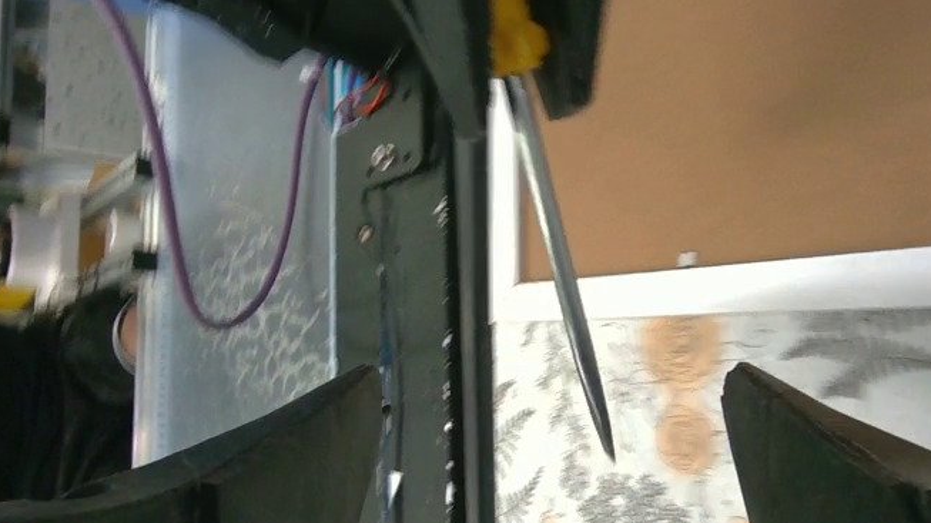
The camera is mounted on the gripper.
[request] Could you work out how far sideways the hand must move to line up with the yellow handle at pixel column 518, row 36? A rough figure will do.
[reply] left 7 mm
[request] In this picture, the brown backing board at pixel column 871, row 100 is left of the gripper or right?
[reply] right
[request] In the direction the gripper is pointing, how far off is the brown backing board at pixel column 871, row 100? A rough figure will do.
[reply] 97 mm
[request] How far forward until the jaws are level with the yellow handle at pixel column 518, row 36? A rough figure will do.
[reply] 34 mm
